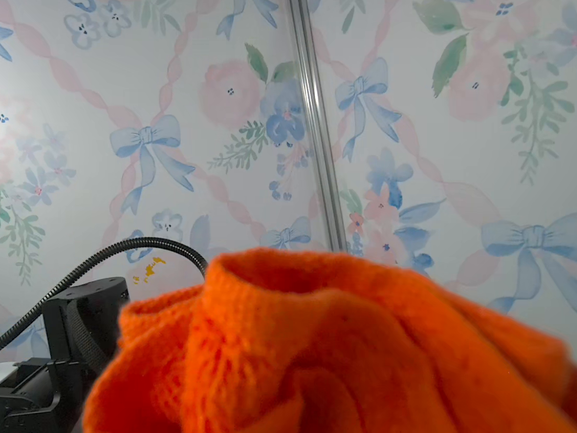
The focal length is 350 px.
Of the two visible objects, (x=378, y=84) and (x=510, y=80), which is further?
(x=378, y=84)

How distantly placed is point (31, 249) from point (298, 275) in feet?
2.25

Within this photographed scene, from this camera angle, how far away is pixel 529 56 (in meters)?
0.53

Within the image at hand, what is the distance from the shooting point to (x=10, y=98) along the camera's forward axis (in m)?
0.55

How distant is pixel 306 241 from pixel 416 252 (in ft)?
0.82

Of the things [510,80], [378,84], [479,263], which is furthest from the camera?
[378,84]

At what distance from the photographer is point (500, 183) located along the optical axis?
0.59 metres

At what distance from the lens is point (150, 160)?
67.6 cm

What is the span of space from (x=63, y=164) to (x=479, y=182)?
70.6 centimetres

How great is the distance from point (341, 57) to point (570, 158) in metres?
0.44

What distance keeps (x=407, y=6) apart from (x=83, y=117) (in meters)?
0.60

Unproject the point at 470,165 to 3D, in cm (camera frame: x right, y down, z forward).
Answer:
(27.3, -7.1, 61.8)

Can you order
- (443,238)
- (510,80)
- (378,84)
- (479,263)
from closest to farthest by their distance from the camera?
(510,80) → (479,263) → (443,238) → (378,84)

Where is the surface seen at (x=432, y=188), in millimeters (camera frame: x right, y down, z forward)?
(243, -43, 681)

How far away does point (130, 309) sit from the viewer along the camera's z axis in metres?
0.07

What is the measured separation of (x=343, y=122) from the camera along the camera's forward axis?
82.8 cm

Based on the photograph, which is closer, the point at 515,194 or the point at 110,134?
the point at 515,194

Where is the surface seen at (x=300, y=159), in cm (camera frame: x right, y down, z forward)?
(1.9, -12.6, 87.1)

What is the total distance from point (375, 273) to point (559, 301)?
59.2 centimetres

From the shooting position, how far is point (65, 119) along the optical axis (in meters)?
0.60

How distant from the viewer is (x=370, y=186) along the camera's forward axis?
2.629 ft

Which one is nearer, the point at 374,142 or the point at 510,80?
the point at 510,80

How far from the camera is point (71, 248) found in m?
0.60
